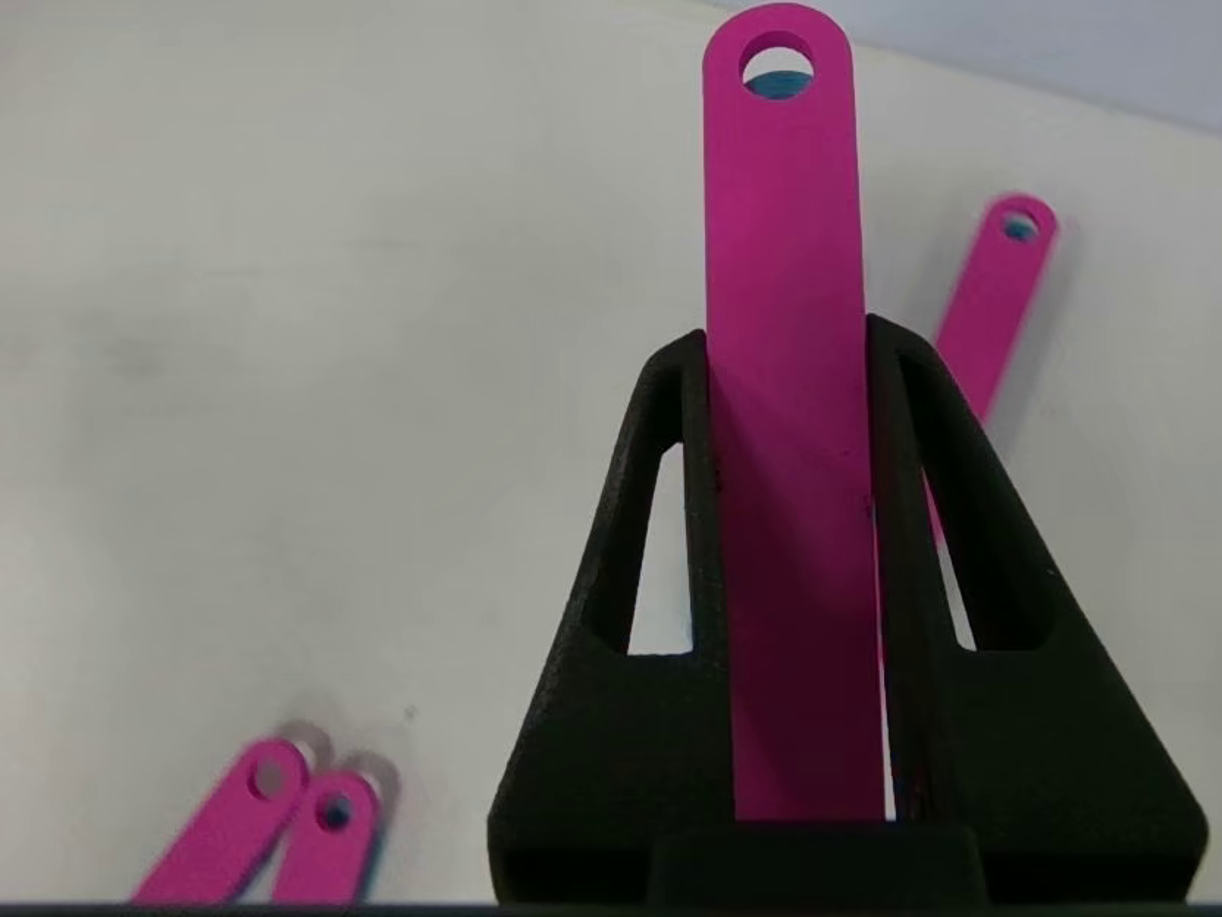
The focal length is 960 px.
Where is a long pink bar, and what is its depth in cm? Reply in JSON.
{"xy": [1000, 275], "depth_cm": 24.8}
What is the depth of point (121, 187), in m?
0.298
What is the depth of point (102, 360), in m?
0.282
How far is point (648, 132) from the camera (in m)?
0.282
